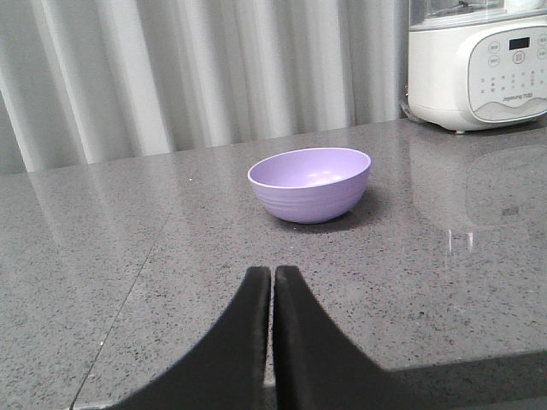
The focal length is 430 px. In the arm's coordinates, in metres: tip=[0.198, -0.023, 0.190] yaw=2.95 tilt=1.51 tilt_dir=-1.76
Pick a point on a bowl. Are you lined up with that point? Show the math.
Bowl: at (301, 196)
Spot straight below the gripper: below the image
Error right in the image ≈ 0.019 m
Error up in the image ≈ 0.277 m
Image right, in the arm's axes = (cos(yaw), sin(yaw)) = (cos(2.95), sin(2.95)) = (-0.982, 0.190)
Image up, in the arm's axes = (-sin(yaw), cos(yaw)) = (-0.190, -0.982)
Move = error right · image right + error up · image up = 0.019 · (-0.982, 0.190) + 0.277 · (-0.190, -0.982) = (-0.071, -0.268) m
New position = tip + move = (0.198, -0.023) + (-0.071, -0.268) = (0.127, -0.291) m
Length of the move = √((-0.071)² + (-0.268)²) = 0.277 m
Lined up (within 0.02 m)? 0.277 ≥ 0.02, so no
